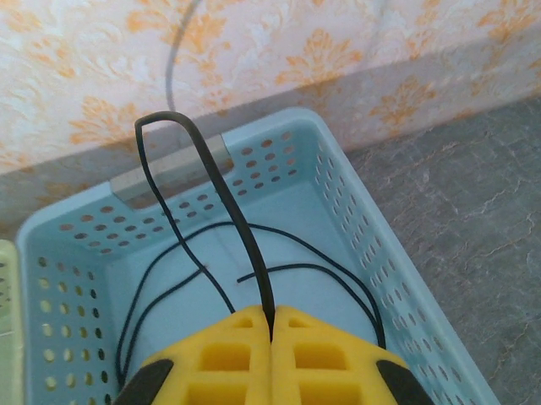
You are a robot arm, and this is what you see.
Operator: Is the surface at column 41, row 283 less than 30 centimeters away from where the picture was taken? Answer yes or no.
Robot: Yes.
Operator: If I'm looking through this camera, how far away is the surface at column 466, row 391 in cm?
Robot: 15.7
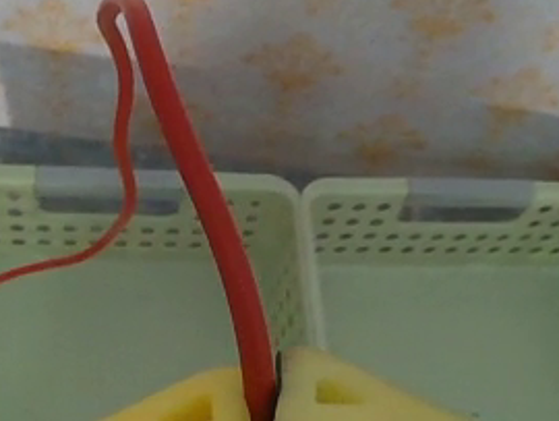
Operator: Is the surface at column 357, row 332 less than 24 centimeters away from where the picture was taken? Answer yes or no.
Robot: No.
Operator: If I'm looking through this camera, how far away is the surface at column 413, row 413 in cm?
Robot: 8.0
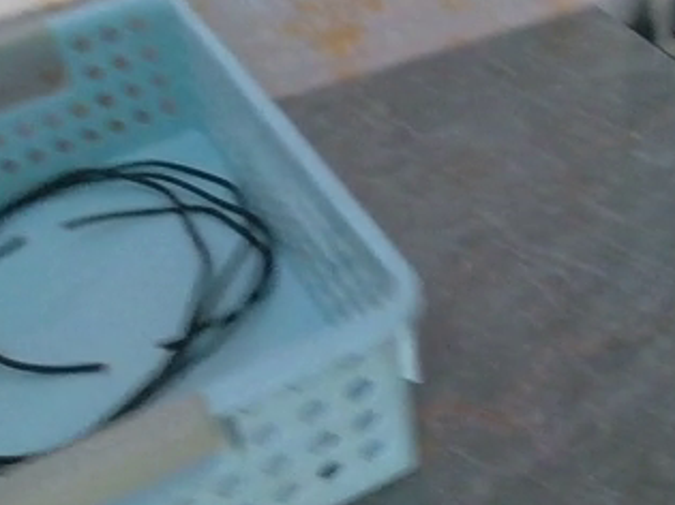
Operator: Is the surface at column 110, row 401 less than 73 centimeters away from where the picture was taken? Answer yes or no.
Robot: Yes.
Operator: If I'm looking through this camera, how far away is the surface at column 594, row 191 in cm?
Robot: 37.7
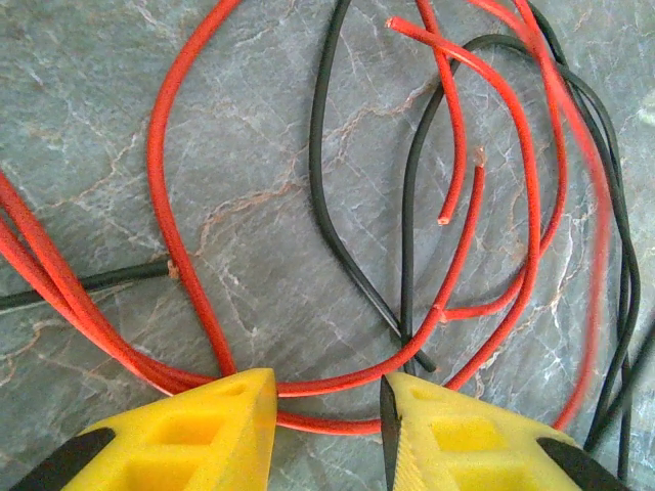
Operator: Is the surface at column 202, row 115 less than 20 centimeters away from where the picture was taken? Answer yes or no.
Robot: Yes.
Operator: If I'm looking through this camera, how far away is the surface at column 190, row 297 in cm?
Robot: 8.9
